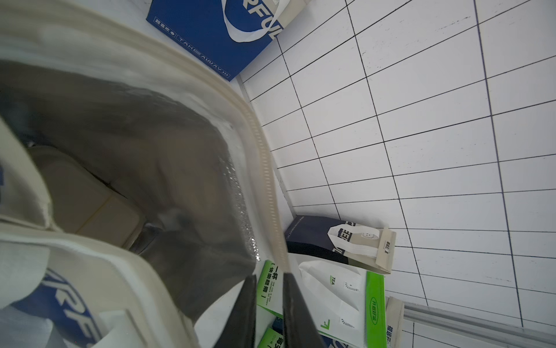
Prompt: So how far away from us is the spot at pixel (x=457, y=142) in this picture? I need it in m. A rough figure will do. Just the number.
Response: 0.37

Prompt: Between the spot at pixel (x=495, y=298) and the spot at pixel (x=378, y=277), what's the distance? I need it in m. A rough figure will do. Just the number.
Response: 0.32

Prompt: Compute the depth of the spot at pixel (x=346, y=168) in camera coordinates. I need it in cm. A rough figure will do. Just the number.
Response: 51

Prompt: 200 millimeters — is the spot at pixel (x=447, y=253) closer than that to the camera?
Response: no

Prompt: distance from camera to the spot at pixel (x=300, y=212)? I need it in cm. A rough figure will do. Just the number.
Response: 66

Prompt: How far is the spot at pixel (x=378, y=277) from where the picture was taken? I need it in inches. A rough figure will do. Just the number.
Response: 15

